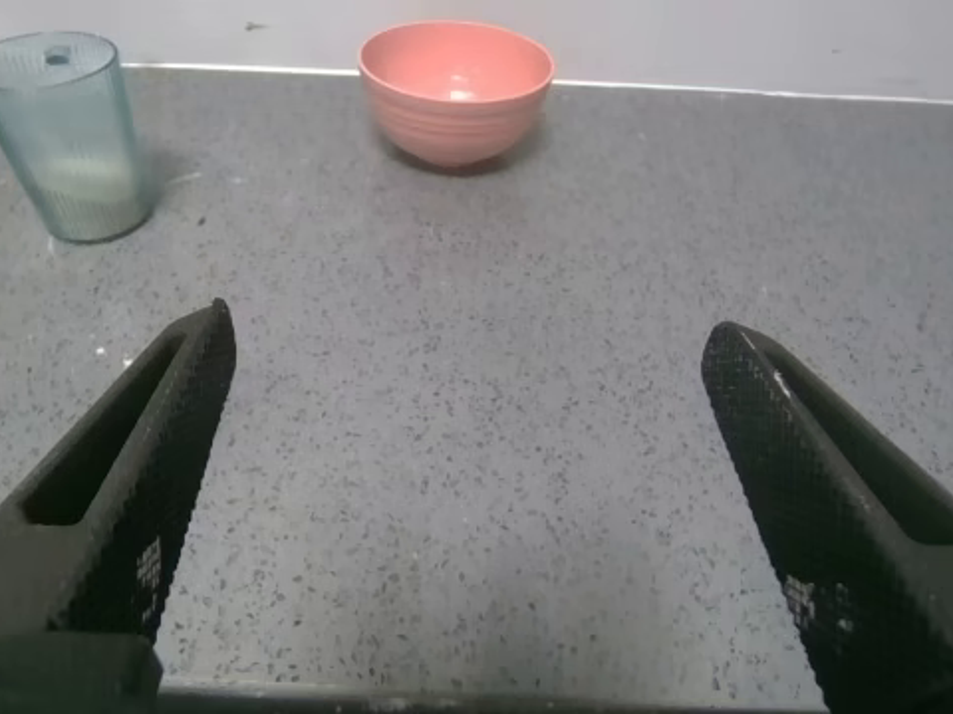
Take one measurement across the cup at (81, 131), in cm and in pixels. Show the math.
True span: about 7.6 cm
Endpoints: (6, 156), (132, 115)
Span in pixels = sqrt((132 - 6)^2 + (156 - 115)^2) = 133 px
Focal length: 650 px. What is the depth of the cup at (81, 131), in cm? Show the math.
Distance from the camera = focal length * true span / span in pixels = 650 * 7.6 / 133 = 37.1 cm
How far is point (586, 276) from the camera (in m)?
0.418
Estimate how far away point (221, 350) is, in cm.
11.3
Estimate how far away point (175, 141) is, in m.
0.522
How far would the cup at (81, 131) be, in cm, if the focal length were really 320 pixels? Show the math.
Distance from the camera = focal length * true span / span in pixels = 320 * 7.6 / 133 = 18.3 cm
